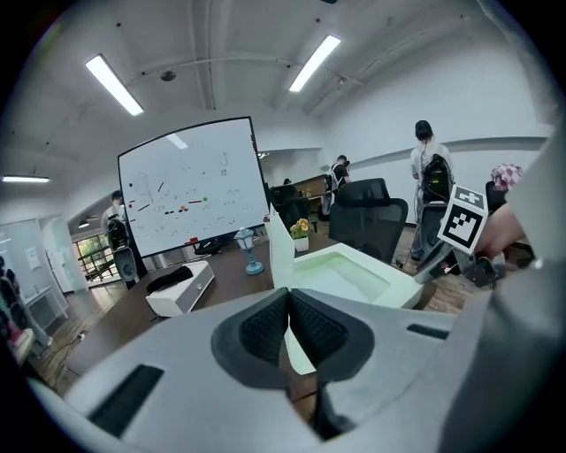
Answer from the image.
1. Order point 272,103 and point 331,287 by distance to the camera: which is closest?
Point 331,287.
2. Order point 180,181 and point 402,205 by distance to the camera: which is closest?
Point 402,205.
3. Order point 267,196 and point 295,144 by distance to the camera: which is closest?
Point 267,196.
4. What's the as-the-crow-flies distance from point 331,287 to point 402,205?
62 cm.
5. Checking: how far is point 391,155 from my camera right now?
200 cm.
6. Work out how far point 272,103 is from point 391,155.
305 cm.
